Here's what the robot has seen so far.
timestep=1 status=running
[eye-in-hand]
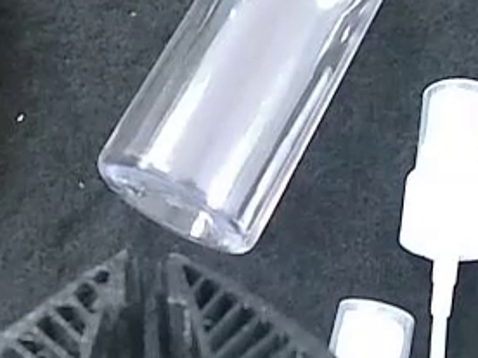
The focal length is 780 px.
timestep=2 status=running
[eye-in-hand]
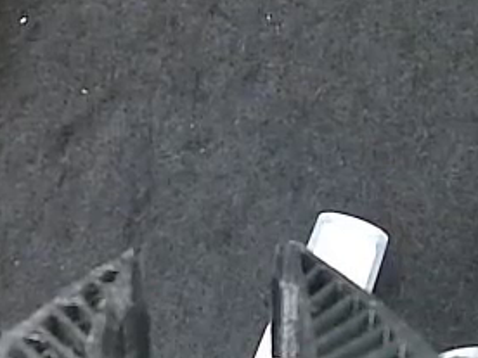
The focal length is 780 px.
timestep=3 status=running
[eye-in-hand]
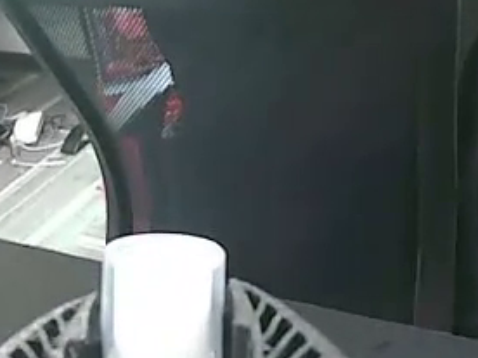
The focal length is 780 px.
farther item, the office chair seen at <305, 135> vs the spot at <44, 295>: The office chair seen at <305, 135>
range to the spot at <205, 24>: 60 centimetres
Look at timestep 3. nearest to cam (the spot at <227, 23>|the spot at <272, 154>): The spot at <227, 23>
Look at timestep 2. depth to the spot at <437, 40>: 22 centimetres
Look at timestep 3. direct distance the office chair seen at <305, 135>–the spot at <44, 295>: 26 centimetres
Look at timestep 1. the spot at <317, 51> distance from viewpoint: 20 centimetres
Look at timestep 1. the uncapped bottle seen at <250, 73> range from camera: 19 centimetres
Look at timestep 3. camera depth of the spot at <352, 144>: 67 centimetres
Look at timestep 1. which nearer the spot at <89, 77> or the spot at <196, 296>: The spot at <196, 296>
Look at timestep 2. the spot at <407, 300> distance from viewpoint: 20 centimetres
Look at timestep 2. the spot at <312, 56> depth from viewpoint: 22 centimetres
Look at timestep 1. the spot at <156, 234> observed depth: 21 centimetres
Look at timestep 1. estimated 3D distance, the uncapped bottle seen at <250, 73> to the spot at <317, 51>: 2 centimetres
